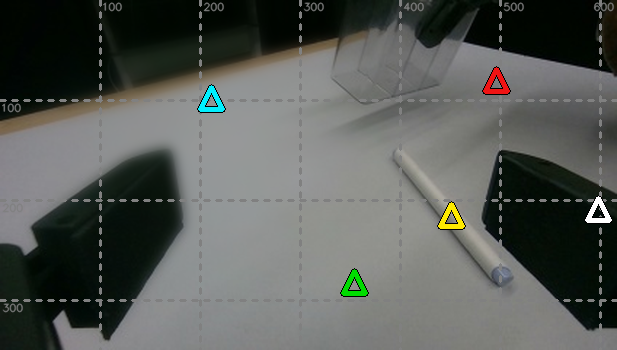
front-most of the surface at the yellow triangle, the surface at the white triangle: The surface at the white triangle.
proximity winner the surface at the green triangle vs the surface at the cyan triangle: The surface at the green triangle.
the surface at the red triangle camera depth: 46 cm.
